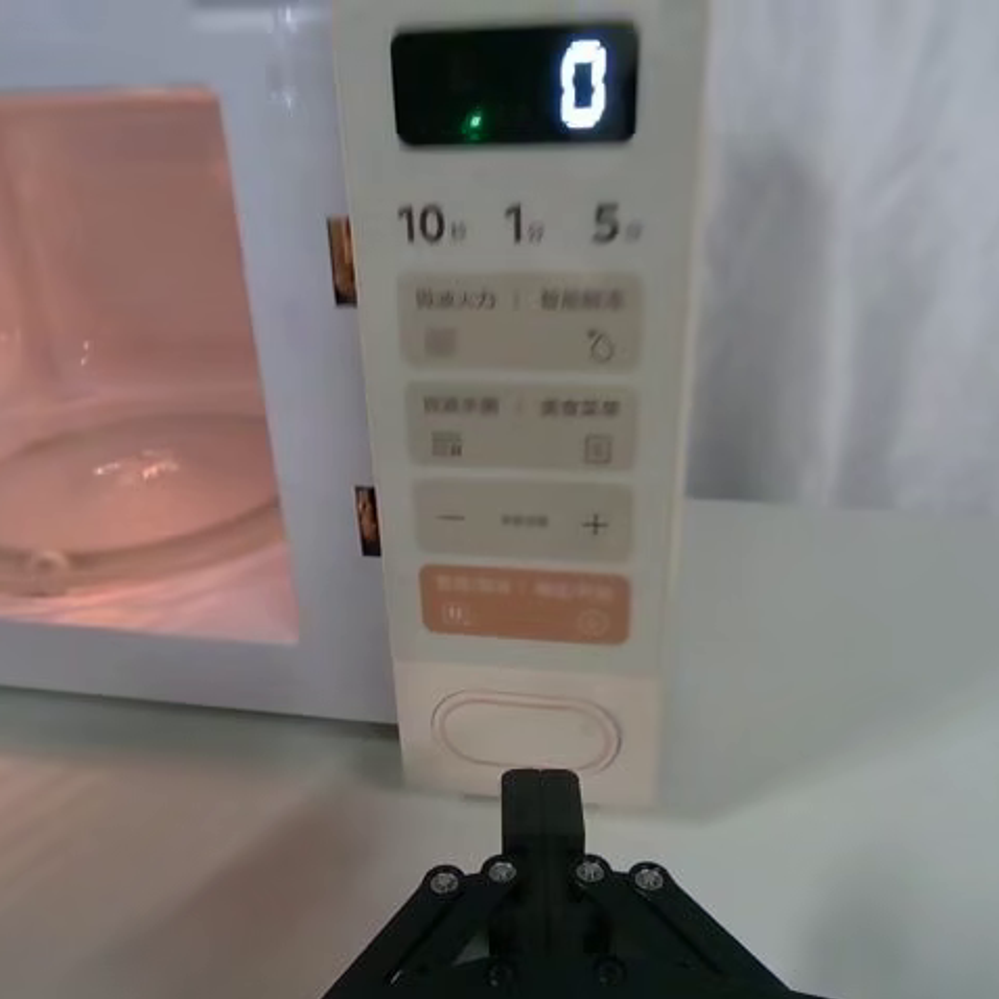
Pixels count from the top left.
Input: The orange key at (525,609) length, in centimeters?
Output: Approximately 5.9 cm.
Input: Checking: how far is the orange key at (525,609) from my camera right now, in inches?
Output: 9.1 in, roughly.
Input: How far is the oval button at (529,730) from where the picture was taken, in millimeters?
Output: Estimated at 251 mm.
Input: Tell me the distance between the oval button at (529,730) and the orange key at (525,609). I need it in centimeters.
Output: Best guess: 4.4 cm.
